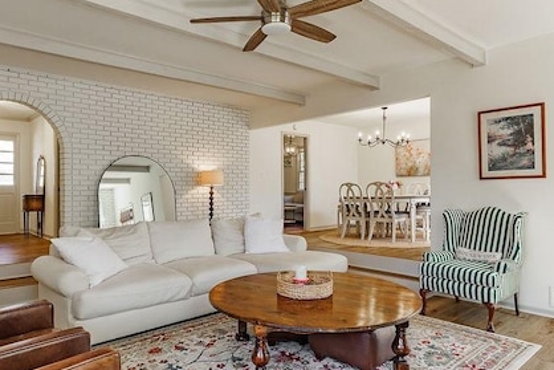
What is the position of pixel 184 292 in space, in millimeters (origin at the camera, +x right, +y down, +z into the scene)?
(-768, 889, 3331)

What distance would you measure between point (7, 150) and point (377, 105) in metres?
6.84

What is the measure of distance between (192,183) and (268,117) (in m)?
1.66

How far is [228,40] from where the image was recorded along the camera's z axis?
3.72 meters

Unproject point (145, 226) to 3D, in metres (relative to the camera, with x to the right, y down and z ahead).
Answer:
(-1.31, 0.41, 3.95)

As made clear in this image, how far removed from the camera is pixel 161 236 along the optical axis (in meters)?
3.97

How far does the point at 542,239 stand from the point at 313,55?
110 inches

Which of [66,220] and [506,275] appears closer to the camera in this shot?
[506,275]

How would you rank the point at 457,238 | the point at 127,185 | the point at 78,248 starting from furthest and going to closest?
1. the point at 127,185
2. the point at 457,238
3. the point at 78,248

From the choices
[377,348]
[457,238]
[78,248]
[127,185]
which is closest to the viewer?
[377,348]

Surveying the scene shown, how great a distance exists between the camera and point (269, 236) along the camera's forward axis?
14.7 ft

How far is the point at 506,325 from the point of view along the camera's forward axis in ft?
11.8

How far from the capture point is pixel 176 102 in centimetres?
606

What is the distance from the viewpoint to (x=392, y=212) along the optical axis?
687 centimetres

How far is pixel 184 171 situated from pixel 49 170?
259 cm

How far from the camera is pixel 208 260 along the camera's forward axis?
3.88 m

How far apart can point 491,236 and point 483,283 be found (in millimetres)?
704

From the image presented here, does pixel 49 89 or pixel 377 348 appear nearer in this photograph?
pixel 377 348

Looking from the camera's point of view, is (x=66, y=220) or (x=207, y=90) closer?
(x=66, y=220)

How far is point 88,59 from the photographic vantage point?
3.94 m

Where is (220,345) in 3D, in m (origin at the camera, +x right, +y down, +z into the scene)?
(-0.42, 1.17, 2.94)

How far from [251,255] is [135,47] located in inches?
94.4

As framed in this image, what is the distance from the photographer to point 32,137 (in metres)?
7.70
